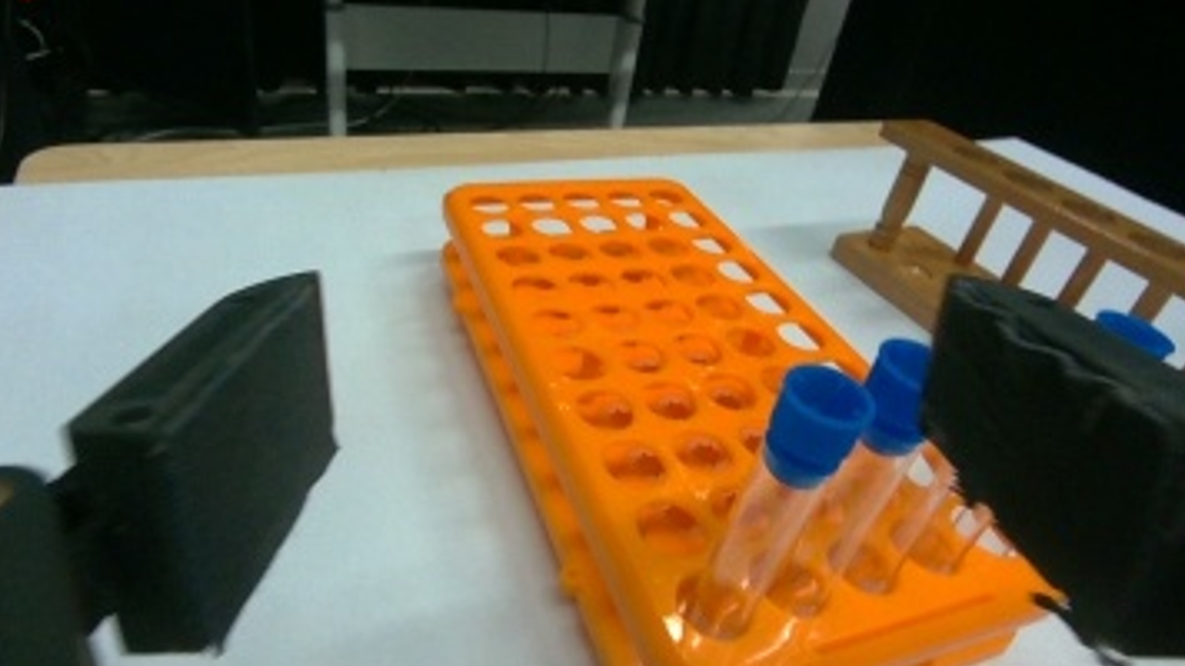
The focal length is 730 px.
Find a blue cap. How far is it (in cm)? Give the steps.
Position in the image: (820, 414)
Endpoints: (776, 477), (843, 373)
Span in the image = sqrt((843 - 776)^2 + (477 - 373)^2) = 124 px
Actual span ≈ 2.3 cm
Distance from the camera = focal length * actual span / span in the image = 730 * 2.3 / 124 = 13.5 cm
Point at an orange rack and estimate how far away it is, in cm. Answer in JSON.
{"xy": [640, 328], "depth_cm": 26.1}
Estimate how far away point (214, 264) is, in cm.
33.8
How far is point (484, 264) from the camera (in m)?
0.282
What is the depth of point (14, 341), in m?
0.278
